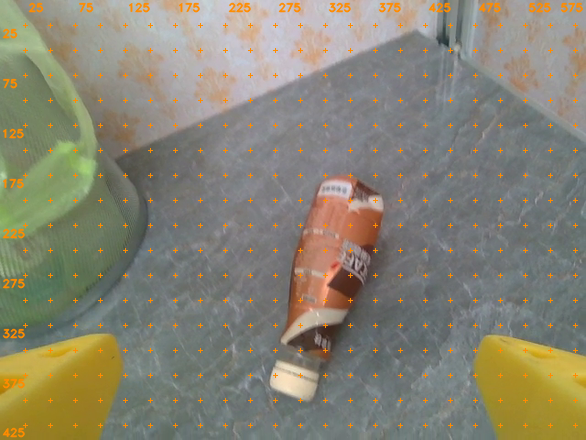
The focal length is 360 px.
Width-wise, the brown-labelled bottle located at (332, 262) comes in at 4.9 centimetres.
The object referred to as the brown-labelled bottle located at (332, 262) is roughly 16.3 centimetres long.
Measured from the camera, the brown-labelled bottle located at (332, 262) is 25.5 centimetres away.
